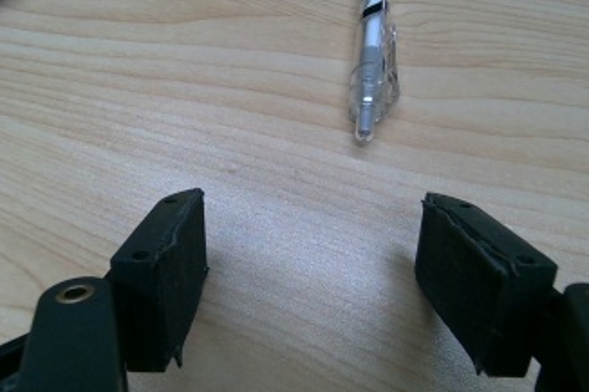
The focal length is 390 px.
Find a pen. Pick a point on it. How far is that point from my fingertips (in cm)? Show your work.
Where the fingertips would meet: at (310, 230), depth ≈ 11.2 cm
Pen: at (371, 64), depth ≈ 13.2 cm
Forward = object depth − fingertip depth = 13.2 − 11.2 = 2.0 cm
Right of the fingertips ≈ 2.2 cm
Down from the fingertips ≈ -5.5 cm
Straight-line distance = √(forward² + right² + down²) = √(2.0² + 2.2² + (-5.5)²) = 6.3 cm
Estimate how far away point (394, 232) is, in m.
0.113
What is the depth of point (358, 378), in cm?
9.4
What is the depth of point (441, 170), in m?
0.123
